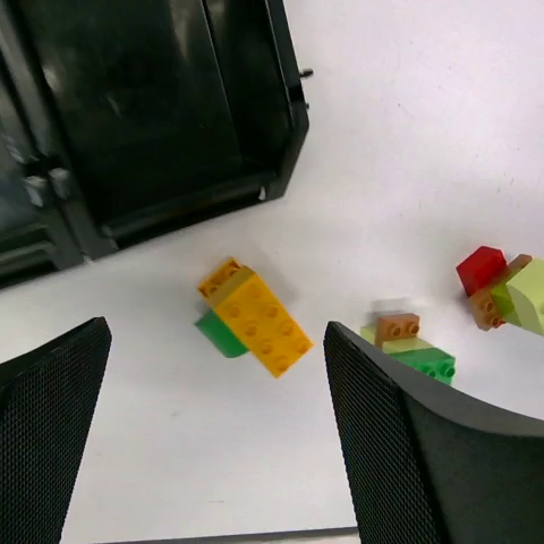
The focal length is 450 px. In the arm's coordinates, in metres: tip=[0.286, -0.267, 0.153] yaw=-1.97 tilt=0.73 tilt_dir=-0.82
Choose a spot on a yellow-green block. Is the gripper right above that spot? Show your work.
Yellow-green block: at (540, 291)
Where the gripper would land: (146, 255)
Error right in the image ≈ 0.267 m
Error up in the image ≈ -0.028 m
Image right, in the arm's axes = (cos(yaw), sin(yaw)) = (cos(-1.97), sin(-1.97)) = (-0.389, -0.921)
Image up, in the arm's axes = (-sin(yaw), cos(yaw)) = (0.921, -0.389)
Move = error right × image right + error up × image up = 0.267 × (-0.389, -0.921) + (-0.028) × (0.921, -0.389) = (-0.130, -0.235) m
Goal = tip + move = (0.286, -0.267) + (-0.130, -0.235) = (0.156, -0.502) m
Distance to move = √((-0.130)² + (-0.235)²) = 0.269 m
Lined up (within 0.02 m)? 0.269 ≥ 0.02, so no
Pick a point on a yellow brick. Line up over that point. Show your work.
Yellow brick: at (245, 303)
Where the gripper would land: (146, 255)
Error right in the image ≈ 0.044 m
Error up in the image ≈ -0.019 m
Image right, in the arm's axes = (cos(yaw), sin(yaw)) = (cos(-1.97), sin(-1.97)) = (-0.389, -0.921)
Image up, in the arm's axes = (-sin(yaw), cos(yaw)) = (0.921, -0.389)
Move = error right × image right + error up × image up = 0.044 × (-0.389, -0.921) + (-0.019) × (0.921, -0.389) = (-0.035, -0.033) m
Goal = tip + move = (0.286, -0.267) + (-0.035, -0.033) = (0.251, -0.300) m
Distance to move = √((-0.035)² + (-0.033)²) = 0.048 m
Lined up already (within 0.02 m)? 0.048 ≥ 0.02, so no
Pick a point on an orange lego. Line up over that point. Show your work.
Orange lego: at (404, 325)
Where the gripper would land: (146, 255)
Error right in the image ≈ 0.181 m
Error up in the image ≈ -0.057 m
Image right, in the arm's axes = (cos(yaw), sin(yaw)) = (cos(-1.97), sin(-1.97)) = (-0.389, -0.921)
Image up, in the arm's axes = (-sin(yaw), cos(yaw)) = (0.921, -0.389)
Move = error right × image right + error up × image up = 0.181 × (-0.389, -0.921) + (-0.057) × (0.921, -0.389) = (-0.123, -0.145) m
Goal = tip + move = (0.286, -0.267) + (-0.123, -0.145) = (0.163, -0.412) m
Distance to move = √((-0.123)² + (-0.145)²) = 0.190 m
Lined up already (within 0.02 m)? 0.190 ≥ 0.02, so no
